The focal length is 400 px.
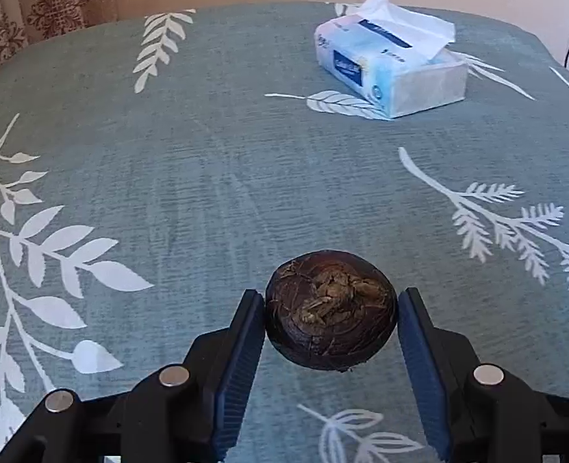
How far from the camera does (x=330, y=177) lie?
264 mm

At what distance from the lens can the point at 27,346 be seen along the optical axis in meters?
0.180

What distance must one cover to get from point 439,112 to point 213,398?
31.1cm

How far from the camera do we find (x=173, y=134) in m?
0.302

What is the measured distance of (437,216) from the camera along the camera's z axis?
23.8 cm

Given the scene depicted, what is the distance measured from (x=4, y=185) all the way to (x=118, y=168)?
10.4cm

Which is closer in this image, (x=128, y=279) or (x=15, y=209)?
(x=128, y=279)

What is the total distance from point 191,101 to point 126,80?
0.096m

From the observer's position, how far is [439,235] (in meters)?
0.228

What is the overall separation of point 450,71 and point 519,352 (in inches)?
9.47

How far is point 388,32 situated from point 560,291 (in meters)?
0.263

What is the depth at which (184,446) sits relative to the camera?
66 millimetres

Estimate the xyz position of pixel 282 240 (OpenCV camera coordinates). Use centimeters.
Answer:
(-0.1, 0.5, 23.0)

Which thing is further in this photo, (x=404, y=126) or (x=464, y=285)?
(x=404, y=126)

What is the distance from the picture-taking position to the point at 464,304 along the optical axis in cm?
19.4

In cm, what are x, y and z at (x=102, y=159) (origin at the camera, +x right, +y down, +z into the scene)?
(-14.2, -5.2, 28.4)

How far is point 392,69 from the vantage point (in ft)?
0.930

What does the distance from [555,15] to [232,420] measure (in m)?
1.515

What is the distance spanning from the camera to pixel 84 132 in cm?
31.0

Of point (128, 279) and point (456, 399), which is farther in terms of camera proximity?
point (128, 279)

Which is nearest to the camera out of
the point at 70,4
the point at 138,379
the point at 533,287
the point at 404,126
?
the point at 138,379

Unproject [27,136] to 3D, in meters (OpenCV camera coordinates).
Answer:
(-0.241, -0.080, 0.309)

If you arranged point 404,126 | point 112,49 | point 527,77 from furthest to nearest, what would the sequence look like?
point 112,49, point 527,77, point 404,126
